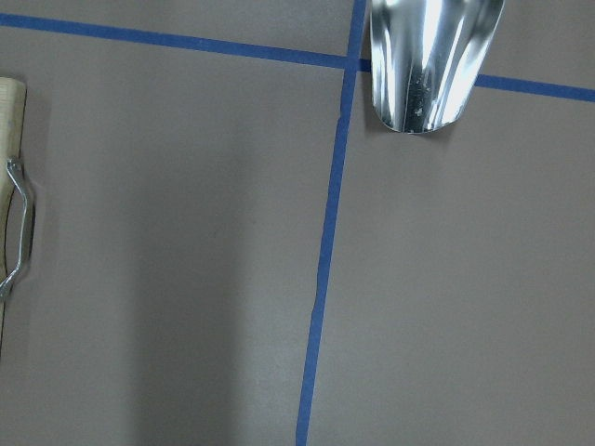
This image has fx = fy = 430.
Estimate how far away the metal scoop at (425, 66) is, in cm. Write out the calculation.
Real span ≈ 8.0 cm
Edges: (372, 66), (480, 66)
Apparent span = 480 - 372 = 108 px
Distance = focal length × real span / apparent span = 430 × 8.0 / 108 = 31.9 cm
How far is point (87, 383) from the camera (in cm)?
36.1
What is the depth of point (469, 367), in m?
0.36
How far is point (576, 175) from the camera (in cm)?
35.5
